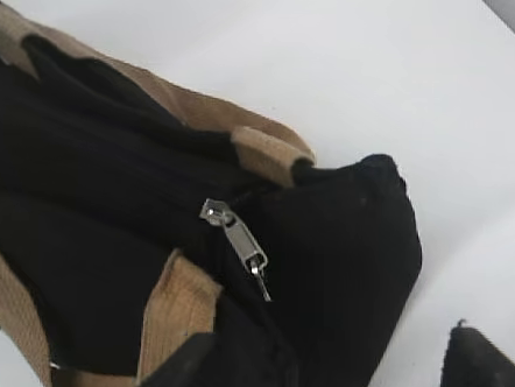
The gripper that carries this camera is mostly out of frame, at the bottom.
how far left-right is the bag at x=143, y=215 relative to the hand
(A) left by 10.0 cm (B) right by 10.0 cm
A

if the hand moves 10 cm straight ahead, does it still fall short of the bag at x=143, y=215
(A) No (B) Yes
B

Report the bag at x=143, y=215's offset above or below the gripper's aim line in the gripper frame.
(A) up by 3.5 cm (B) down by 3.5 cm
B

